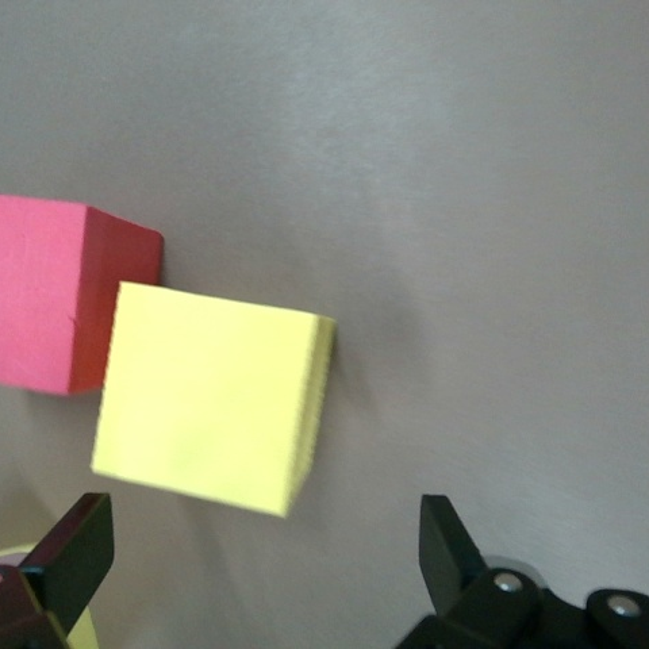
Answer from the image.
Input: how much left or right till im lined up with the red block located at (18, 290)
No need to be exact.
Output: About 8cm left, I think.
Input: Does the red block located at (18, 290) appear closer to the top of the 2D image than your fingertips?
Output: Yes.
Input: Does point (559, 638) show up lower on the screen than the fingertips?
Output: Yes.
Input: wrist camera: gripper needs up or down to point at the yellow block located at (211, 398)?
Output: Up, as the camera sees it.
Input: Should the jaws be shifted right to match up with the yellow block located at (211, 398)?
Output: no
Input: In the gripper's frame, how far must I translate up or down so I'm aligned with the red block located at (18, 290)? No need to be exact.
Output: You'd move 7cm up.
